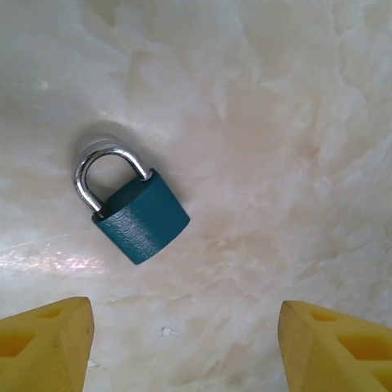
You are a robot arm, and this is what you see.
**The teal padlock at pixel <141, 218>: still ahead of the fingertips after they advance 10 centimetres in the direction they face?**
No

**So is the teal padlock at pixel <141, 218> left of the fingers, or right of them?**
Left

